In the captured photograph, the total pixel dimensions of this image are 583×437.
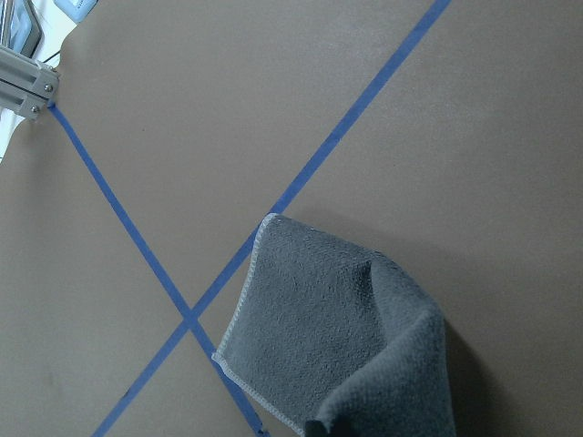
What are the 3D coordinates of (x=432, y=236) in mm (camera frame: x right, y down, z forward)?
(85, 12, 254)

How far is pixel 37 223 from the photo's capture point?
493 mm

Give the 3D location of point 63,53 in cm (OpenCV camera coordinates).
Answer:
(-29.2, -20.9, 53.5)

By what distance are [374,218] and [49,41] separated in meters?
0.783

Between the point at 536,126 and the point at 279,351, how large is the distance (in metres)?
0.211

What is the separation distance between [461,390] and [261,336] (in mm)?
132

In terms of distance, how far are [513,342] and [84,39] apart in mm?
554

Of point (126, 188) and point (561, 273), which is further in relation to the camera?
point (126, 188)

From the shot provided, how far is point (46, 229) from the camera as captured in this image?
1.578 ft

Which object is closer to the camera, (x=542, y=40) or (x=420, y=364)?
(x=420, y=364)

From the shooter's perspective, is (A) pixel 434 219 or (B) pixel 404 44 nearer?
(A) pixel 434 219

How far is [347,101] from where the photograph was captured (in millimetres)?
303

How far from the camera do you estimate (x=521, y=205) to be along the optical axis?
232 mm

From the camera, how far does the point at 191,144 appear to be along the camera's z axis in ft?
1.249

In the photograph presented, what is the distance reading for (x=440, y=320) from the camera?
21.9 cm

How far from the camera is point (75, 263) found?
440 millimetres

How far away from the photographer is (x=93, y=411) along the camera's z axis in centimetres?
38.2

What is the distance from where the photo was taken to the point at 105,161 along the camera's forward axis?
1.463 ft

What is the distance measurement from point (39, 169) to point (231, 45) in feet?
0.997

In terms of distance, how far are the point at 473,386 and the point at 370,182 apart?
135mm

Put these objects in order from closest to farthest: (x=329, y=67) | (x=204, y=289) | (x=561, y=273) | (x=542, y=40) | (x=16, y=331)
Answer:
1. (x=561, y=273)
2. (x=542, y=40)
3. (x=329, y=67)
4. (x=204, y=289)
5. (x=16, y=331)

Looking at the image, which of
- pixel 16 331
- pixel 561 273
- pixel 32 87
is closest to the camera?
pixel 561 273

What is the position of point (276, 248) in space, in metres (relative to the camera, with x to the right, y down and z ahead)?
(-0.011, 0.022, 0.298)
